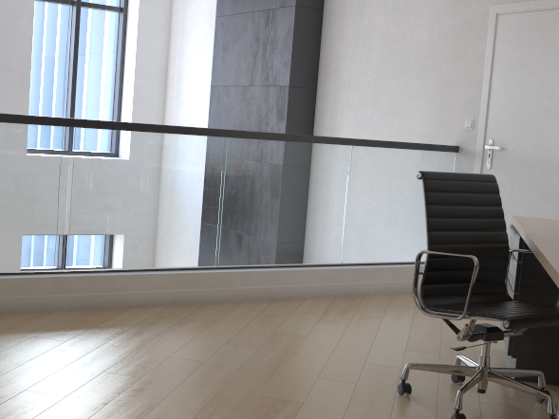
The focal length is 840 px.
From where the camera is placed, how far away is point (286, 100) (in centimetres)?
779

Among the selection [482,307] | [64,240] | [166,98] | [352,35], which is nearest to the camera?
[482,307]

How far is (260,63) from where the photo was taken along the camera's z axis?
8.17 metres

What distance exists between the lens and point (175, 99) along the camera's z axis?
1041 cm

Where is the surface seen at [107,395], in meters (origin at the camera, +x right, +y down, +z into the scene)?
(-0.70, 0.76, 3.39)

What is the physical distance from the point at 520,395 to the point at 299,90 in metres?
4.47

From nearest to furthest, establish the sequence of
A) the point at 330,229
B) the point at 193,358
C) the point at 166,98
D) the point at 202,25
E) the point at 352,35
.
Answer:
1. the point at 193,358
2. the point at 330,229
3. the point at 352,35
4. the point at 202,25
5. the point at 166,98

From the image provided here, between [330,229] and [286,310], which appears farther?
[330,229]

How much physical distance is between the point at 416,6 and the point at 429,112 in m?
0.89

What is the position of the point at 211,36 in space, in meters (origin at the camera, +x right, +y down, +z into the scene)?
(-0.79, -2.00, 9.66)

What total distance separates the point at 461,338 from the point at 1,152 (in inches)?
104

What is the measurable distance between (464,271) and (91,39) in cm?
780

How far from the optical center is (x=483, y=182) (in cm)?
389

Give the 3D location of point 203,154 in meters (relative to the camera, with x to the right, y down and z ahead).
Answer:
(-0.48, -0.34, 5.25)

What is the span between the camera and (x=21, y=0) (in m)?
9.47

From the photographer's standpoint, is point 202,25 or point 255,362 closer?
point 255,362

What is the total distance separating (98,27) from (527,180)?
6.45 meters

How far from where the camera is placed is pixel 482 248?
3803mm

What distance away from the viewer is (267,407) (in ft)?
11.3

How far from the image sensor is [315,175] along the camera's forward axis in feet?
18.9

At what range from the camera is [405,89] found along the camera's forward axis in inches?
273

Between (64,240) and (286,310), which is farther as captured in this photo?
(286,310)

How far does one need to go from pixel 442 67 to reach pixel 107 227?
3048 millimetres
